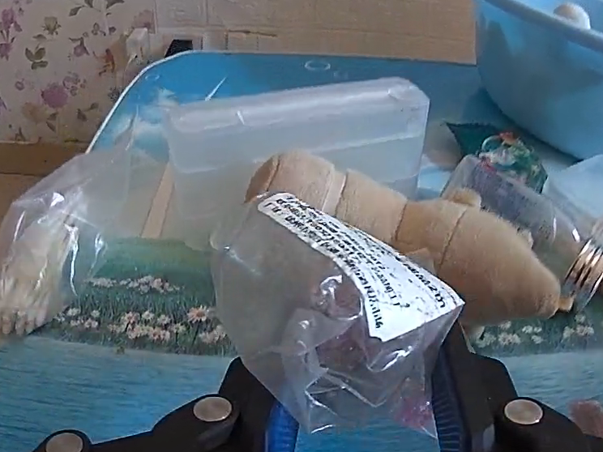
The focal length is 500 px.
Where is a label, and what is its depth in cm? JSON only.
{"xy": [403, 297], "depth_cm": 9.1}
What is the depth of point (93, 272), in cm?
19.5
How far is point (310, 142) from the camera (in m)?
0.202
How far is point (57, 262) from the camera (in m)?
0.173
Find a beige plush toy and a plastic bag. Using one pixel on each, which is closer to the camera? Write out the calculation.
Beige plush toy: pixel (480, 253), depth ≈ 16.3 cm
Plastic bag: pixel (340, 323), depth ≈ 8.3 cm
Depths: 8.3 < 16.3
Answer: plastic bag
